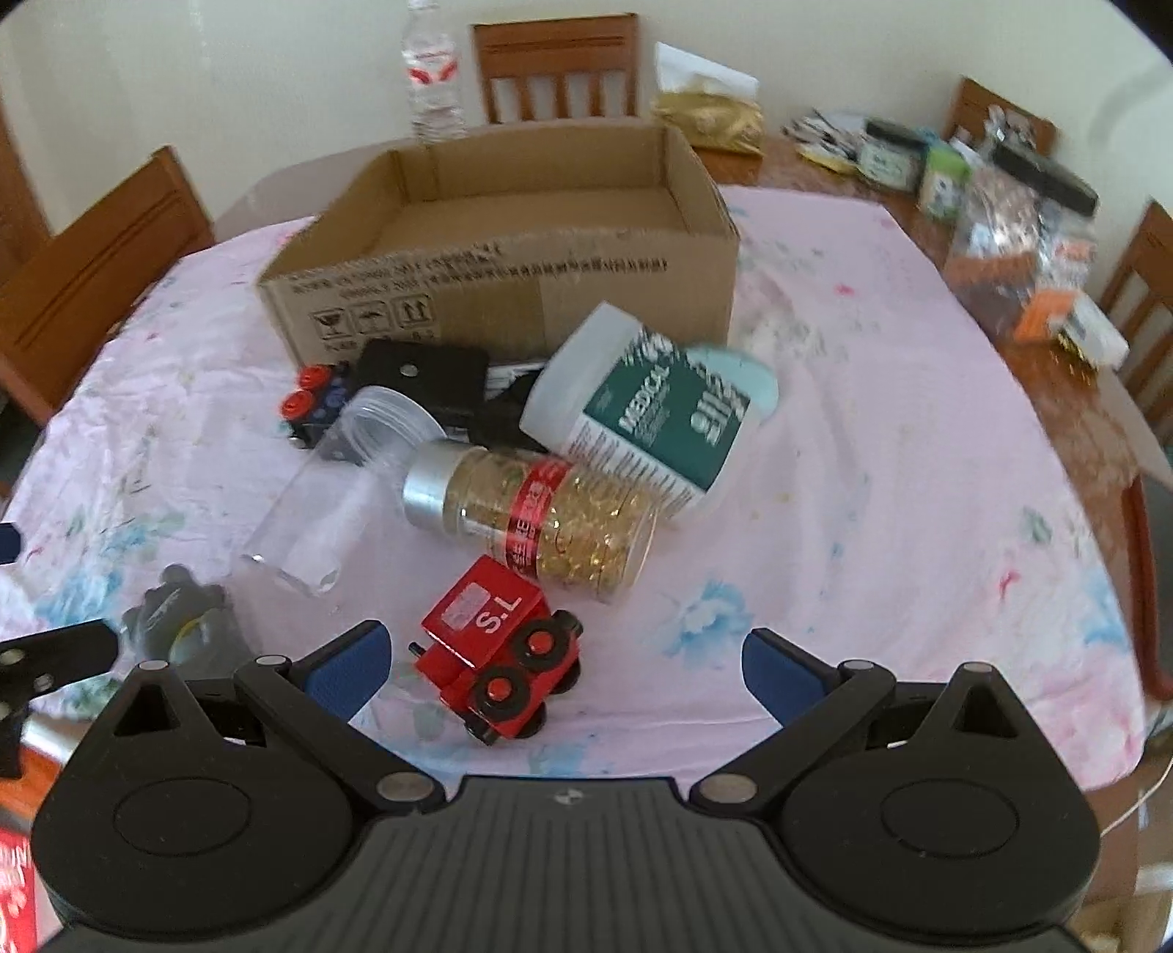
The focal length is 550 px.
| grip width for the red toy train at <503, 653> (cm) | 4.9 |
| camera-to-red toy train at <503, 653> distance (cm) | 17.3 |
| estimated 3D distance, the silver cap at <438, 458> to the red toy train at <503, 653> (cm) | 7.8 |
